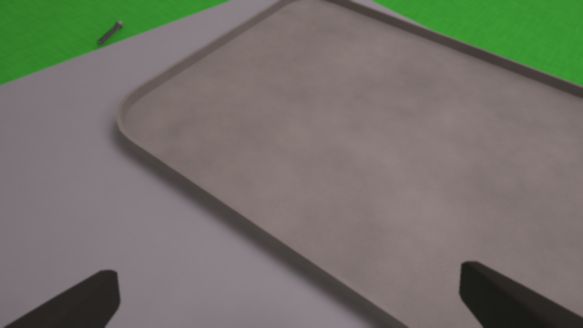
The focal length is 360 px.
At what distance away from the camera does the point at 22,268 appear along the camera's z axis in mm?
164

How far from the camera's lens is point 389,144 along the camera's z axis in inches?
8.86

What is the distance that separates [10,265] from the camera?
0.541ft

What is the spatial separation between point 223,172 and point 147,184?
4.2 centimetres

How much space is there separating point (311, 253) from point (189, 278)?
59 mm

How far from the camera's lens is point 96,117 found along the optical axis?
0.228m

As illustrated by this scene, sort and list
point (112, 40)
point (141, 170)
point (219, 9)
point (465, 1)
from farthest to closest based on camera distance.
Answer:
point (465, 1) → point (219, 9) → point (112, 40) → point (141, 170)

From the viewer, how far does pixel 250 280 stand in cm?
16.7

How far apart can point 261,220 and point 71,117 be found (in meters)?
0.143

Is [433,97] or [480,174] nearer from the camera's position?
[480,174]

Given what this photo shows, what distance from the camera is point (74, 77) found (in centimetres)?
25.1

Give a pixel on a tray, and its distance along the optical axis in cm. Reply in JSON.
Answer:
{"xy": [376, 155], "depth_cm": 21.8}

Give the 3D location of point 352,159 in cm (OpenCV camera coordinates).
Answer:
(3.6, -0.2, 21.5)

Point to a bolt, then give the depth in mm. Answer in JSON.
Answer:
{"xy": [110, 32], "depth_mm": 287}

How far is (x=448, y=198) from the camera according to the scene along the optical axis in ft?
0.660

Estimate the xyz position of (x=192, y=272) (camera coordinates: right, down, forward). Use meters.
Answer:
(-0.046, 0.051, 0.168)

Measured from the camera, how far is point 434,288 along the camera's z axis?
0.549ft

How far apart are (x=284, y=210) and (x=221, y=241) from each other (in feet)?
0.118
